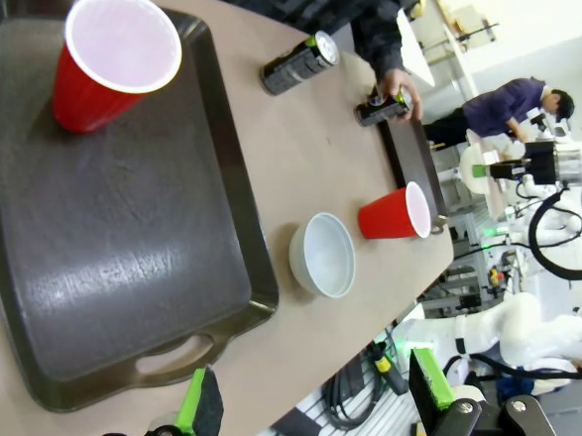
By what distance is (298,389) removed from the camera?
0.426 metres

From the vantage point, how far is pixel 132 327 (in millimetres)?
288

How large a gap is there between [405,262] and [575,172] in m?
0.408

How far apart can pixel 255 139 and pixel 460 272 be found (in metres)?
2.601

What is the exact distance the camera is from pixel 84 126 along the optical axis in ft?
0.877

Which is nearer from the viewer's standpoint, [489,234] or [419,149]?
[419,149]

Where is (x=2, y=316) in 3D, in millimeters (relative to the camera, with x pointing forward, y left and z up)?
(185, 201, -67)

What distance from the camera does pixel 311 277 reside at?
423 mm

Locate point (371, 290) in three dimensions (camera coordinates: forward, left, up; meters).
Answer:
(0.615, -0.142, -0.128)

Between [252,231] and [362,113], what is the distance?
439 millimetres

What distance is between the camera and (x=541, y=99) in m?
1.945

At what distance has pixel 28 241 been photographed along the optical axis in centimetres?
23.3

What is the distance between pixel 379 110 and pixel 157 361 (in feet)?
2.007

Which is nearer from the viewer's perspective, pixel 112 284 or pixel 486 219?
pixel 112 284

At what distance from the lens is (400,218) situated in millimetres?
564

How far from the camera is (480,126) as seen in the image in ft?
7.156

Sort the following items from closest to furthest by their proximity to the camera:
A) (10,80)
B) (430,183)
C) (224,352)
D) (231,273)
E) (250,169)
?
1. (10,80)
2. (224,352)
3. (231,273)
4. (250,169)
5. (430,183)

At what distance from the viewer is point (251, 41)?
514 millimetres

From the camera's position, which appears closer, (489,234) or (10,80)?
(10,80)

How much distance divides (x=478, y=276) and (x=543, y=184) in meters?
1.897

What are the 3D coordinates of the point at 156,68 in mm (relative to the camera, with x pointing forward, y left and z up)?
(258, 108, 120)

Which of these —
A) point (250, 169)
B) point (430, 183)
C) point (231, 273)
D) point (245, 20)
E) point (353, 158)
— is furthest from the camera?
point (430, 183)

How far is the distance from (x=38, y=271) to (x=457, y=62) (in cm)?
333.5
